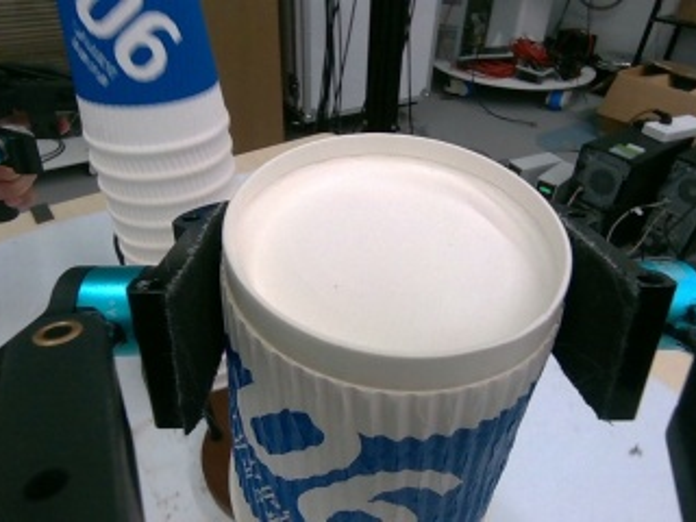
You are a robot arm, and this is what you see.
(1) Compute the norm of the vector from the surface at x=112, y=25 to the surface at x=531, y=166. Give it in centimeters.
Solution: The straight-line distance between the surface at x=112, y=25 and the surface at x=531, y=166 is 181.8 centimeters.
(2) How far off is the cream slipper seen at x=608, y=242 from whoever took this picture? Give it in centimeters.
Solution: The camera can't see the cream slipper from here.
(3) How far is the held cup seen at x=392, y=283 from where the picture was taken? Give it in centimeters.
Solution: The distance between the lens and the held cup seen at x=392, y=283 is 7.9 centimeters.
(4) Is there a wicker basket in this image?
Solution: No.
